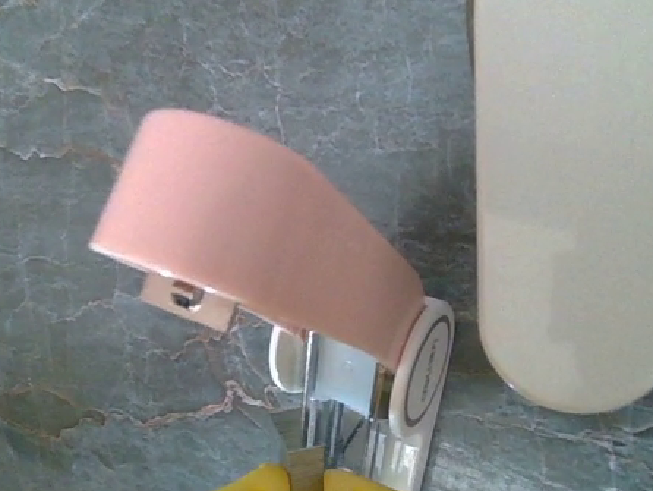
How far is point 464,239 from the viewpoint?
4.39 inches

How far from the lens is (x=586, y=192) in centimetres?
6.6

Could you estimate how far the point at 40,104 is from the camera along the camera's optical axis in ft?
0.552

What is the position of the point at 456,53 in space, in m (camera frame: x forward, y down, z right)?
(0.108, -0.035, 0.024)

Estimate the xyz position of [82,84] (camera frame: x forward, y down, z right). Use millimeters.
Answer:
(158, -44, -67)

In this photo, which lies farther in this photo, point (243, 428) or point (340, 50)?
point (243, 428)

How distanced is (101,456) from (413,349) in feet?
0.418

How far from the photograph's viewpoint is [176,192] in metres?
0.066

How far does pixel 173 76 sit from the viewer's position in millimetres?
142

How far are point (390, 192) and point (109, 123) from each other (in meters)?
0.084

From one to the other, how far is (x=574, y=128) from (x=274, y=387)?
95 mm

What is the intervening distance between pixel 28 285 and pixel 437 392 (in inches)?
5.46

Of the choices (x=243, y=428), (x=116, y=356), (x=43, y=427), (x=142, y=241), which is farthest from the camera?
(x=43, y=427)

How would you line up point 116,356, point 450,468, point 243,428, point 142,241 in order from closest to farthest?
point 142,241, point 450,468, point 243,428, point 116,356

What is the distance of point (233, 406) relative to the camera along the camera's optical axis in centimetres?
14.6

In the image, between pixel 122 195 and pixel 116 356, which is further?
pixel 116 356

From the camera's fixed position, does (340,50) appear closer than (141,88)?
Yes

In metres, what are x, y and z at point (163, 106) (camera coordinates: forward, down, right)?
(0.145, -0.035, -0.041)

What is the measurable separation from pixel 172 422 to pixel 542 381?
11.9cm

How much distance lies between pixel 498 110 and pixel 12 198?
163 millimetres

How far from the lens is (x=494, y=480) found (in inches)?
4.48

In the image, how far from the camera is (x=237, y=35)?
131 mm

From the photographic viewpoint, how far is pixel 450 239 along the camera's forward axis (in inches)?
4.45
